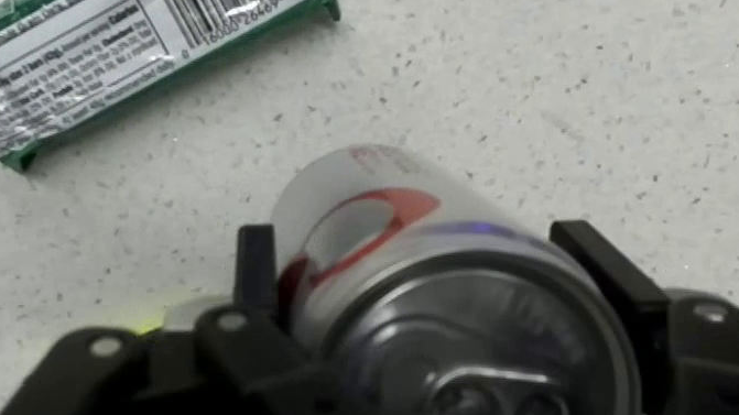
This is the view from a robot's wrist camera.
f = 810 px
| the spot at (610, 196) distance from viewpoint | 29.6 cm |
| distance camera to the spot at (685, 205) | 30.3 cm |
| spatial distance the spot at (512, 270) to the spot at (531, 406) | 2.2 cm |
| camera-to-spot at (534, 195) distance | 28.9 cm |
